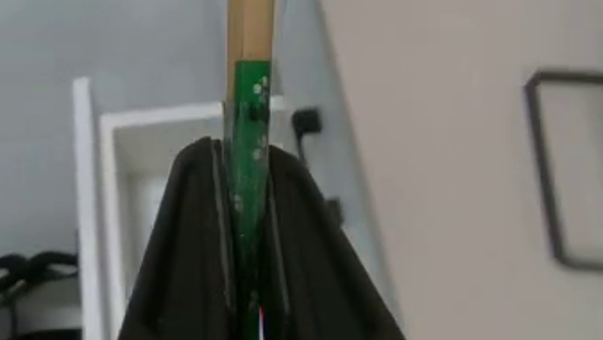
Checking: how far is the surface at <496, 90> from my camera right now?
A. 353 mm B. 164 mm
A
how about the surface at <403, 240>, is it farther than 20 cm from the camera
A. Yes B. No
A
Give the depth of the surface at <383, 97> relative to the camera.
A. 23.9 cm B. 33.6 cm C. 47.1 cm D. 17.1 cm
B
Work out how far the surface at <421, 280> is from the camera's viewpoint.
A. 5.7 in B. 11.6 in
B
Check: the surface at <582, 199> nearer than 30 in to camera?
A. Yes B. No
A
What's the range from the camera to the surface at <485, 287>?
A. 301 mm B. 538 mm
A
